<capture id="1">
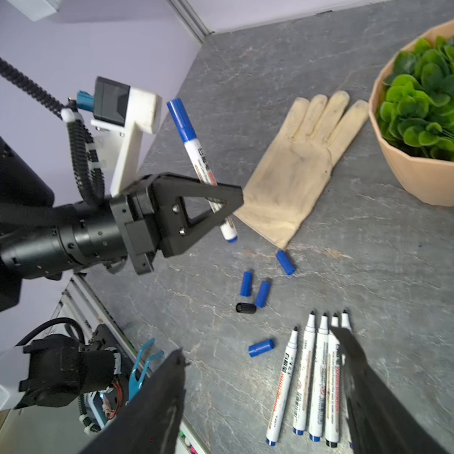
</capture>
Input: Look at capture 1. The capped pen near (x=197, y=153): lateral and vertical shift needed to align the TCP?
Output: Left: 2.3 inches, up: 1.3 inches
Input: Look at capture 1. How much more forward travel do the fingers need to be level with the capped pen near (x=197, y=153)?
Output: About 6.8 inches
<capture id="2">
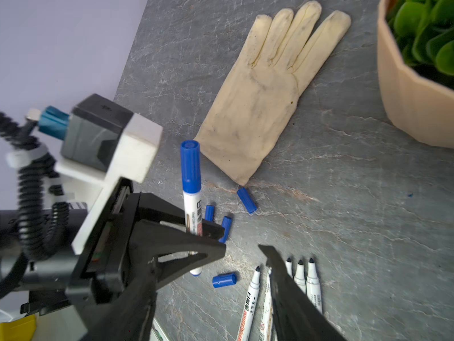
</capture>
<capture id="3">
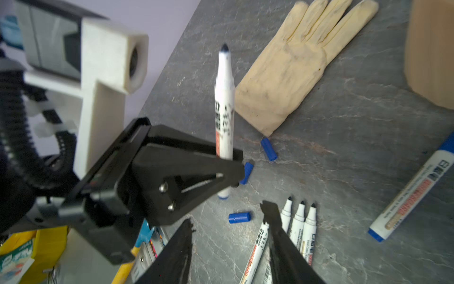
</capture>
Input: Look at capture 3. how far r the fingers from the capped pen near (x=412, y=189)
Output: About 7.5 inches
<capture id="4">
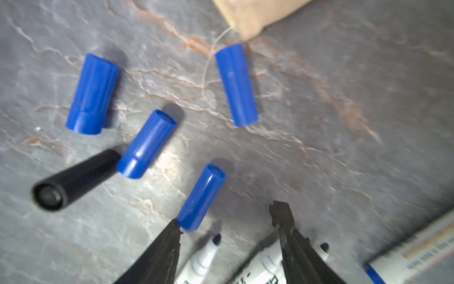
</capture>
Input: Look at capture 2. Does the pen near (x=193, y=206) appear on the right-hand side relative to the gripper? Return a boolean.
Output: False
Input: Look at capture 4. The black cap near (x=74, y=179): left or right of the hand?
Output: Left
